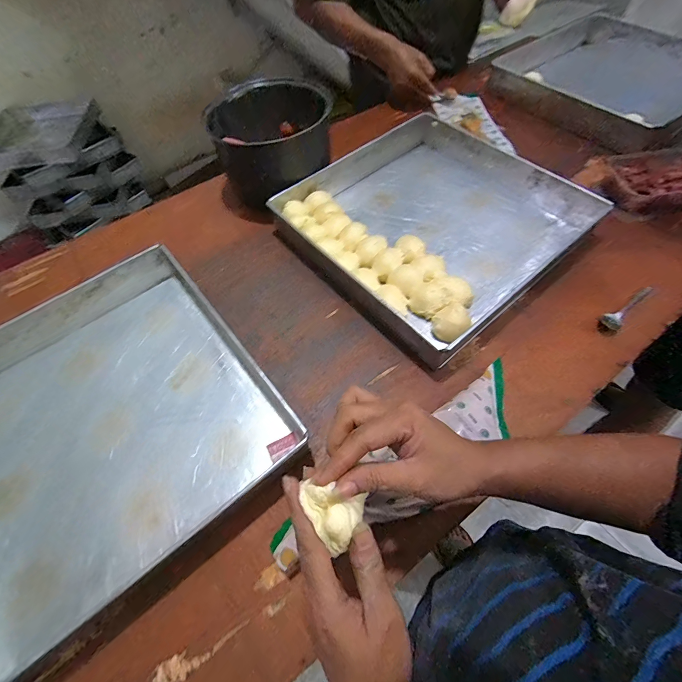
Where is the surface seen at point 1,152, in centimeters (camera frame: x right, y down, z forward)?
(-171.4, -95.4, 174.8)

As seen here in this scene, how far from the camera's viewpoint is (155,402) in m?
0.49

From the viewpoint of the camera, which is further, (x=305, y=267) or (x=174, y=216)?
(x=174, y=216)

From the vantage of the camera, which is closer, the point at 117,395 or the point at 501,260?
the point at 117,395

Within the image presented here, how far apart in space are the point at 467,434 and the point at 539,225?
17.73 inches

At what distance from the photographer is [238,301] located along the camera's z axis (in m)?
0.57

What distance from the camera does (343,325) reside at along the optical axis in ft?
1.75

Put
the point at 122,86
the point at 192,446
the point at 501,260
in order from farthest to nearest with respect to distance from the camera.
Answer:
the point at 122,86, the point at 501,260, the point at 192,446

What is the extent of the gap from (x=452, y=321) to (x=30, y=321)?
619 mm

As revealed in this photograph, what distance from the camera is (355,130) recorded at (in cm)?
100.5

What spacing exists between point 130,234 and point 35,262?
0.20 meters

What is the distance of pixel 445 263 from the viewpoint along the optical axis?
0.59m

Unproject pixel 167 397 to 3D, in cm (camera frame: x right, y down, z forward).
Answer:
(-24.8, 8.0, 49.6)

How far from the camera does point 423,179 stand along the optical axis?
2.384 feet

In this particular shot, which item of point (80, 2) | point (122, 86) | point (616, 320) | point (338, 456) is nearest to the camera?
point (338, 456)

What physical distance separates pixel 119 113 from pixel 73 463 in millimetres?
2377

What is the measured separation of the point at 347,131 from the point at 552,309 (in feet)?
2.59

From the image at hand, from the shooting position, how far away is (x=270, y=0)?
142.1cm

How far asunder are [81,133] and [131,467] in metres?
1.89

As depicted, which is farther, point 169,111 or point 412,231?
point 169,111

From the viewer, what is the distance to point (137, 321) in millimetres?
589

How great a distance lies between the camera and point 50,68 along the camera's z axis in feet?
5.86

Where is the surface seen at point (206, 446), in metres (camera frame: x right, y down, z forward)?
(-0.177, 0.139, 0.454)
